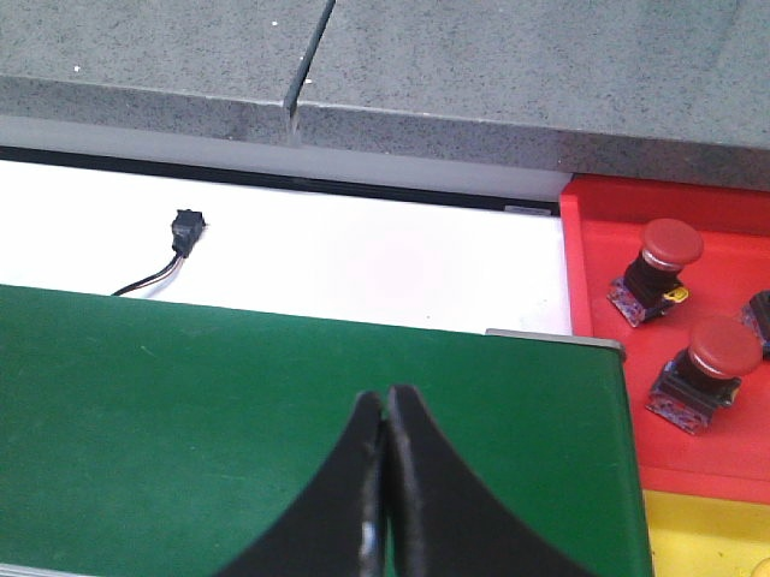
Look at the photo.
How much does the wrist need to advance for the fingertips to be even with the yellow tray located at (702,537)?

16.6cm

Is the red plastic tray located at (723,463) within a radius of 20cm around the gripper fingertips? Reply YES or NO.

NO

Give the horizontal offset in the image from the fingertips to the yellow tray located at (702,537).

17.6cm right

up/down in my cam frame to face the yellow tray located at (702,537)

down

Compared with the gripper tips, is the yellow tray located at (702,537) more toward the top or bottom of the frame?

bottom

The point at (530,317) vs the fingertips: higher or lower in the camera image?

higher

